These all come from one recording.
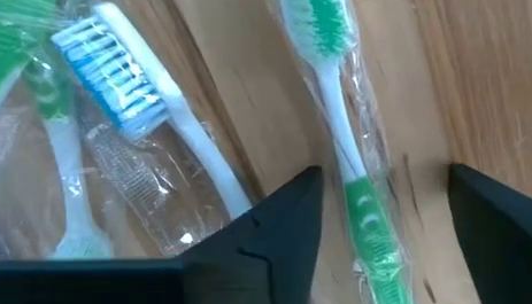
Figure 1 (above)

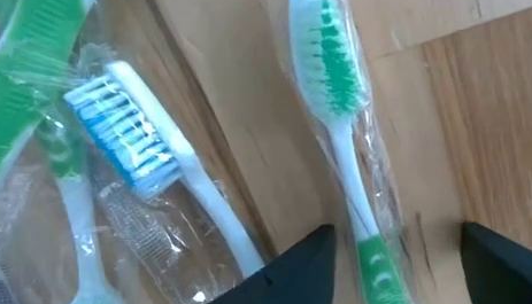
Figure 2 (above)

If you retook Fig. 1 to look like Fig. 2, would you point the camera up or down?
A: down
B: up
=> B: up
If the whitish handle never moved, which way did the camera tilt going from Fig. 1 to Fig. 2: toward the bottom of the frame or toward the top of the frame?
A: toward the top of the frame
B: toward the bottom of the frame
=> A: toward the top of the frame
